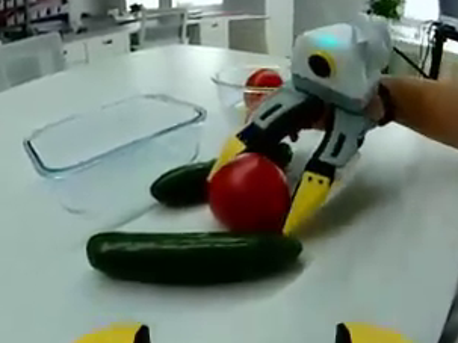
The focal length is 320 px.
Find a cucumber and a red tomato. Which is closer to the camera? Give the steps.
Cucumber: pixel (176, 259), depth ≈ 20.9 cm
Red tomato: pixel (250, 198), depth ≈ 23.7 cm
Comparison: 20.9 < 23.7
Answer: cucumber
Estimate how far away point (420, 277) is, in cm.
21.1
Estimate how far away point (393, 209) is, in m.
0.288
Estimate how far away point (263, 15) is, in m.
3.627
